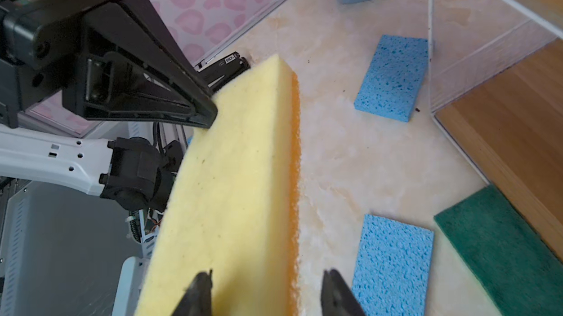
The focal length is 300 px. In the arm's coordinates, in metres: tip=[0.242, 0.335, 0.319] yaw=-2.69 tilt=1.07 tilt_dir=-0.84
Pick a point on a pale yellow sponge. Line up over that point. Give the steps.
Pale yellow sponge: at (229, 221)
Spot straight below the gripper: (265, 287)
Offset right in the image: about -0.017 m
Offset up in the image: about 0.022 m
Image right, in the arm's axes = (cos(yaw), sin(yaw)) = (cos(-2.69), sin(-2.69)) = (-0.900, -0.436)
Image up, in the arm's axes = (-sin(yaw), cos(yaw)) = (0.436, -0.900)
Move = offset right * image right + offset up * image up = -0.017 * (-0.900, -0.436) + 0.022 * (0.436, -0.900) = (0.025, -0.012) m
Target = tip + move = (0.242, 0.335) + (0.025, -0.012) = (0.267, 0.323) m
Length of the move = sqrt(0.025^2 + (-0.012)^2) = 0.028 m
Lined up before the move (within 0.02 m)? 0.028 >= 0.02, so no
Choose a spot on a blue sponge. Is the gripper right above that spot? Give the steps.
Blue sponge: at (394, 255)
Spot straight below the gripper: (265, 287)
Offset right in the image: about 0.014 m
Offset up in the image: about 0.045 m
Image right, in the arm's axes = (cos(yaw), sin(yaw)) = (cos(-2.69), sin(-2.69)) = (-0.900, -0.436)
Image up, in the arm's axes = (-sin(yaw), cos(yaw)) = (0.436, -0.900)
Move = offset right * image right + offset up * image up = 0.014 * (-0.900, -0.436) + 0.045 * (0.436, -0.900) = (0.007, -0.047) m
Target = tip + move = (0.242, 0.335) + (0.007, -0.047) = (0.249, 0.288) m
Length of the move = sqrt(0.007^2 + (-0.047)^2) = 0.048 m
Lined up (within 0.02 m)? 0.048 >= 0.02, so no
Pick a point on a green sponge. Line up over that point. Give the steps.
Green sponge: at (535, 290)
Spot straight below the gripper: (265, 287)
Offset right in the image: about 0.130 m
Offset up in the image: about 0.011 m
Image right, in the arm's axes = (cos(yaw), sin(yaw)) = (cos(-2.69), sin(-2.69)) = (-0.900, -0.436)
Image up, in the arm's axes = (-sin(yaw), cos(yaw)) = (0.436, -0.900)
Move = offset right * image right + offset up * image up = 0.130 * (-0.900, -0.436) + 0.011 * (0.436, -0.900) = (-0.112, -0.067) m
Target = tip + move = (0.242, 0.335) + (-0.112, -0.067) = (0.130, 0.268) m
Length of the move = sqrt((-0.112)^2 + (-0.067)^2) = 0.131 m
Lined up before the move (within 0.02 m)? 0.131 >= 0.02, so no
